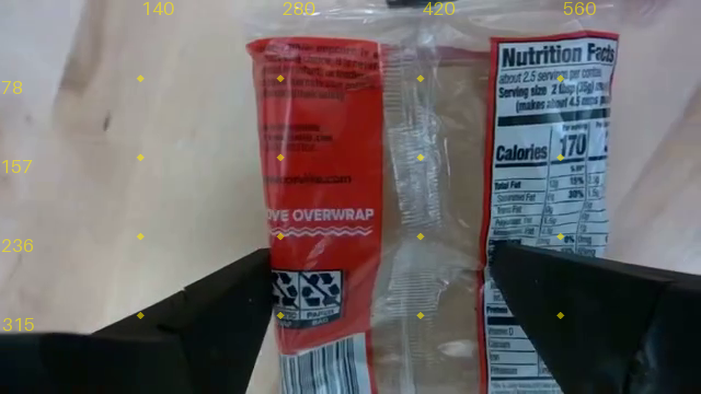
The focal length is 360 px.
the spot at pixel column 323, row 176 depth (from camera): 3.9 in
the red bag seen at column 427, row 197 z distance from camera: 4.2 in
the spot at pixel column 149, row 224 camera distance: 4.9 in
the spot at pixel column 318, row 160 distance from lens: 3.9 in
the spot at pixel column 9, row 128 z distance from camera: 4.9 in
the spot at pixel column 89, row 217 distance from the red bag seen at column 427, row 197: 4.7 in
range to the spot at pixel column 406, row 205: 4.2 in
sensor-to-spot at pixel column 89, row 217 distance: 5.0 in
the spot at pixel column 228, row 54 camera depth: 4.5 in
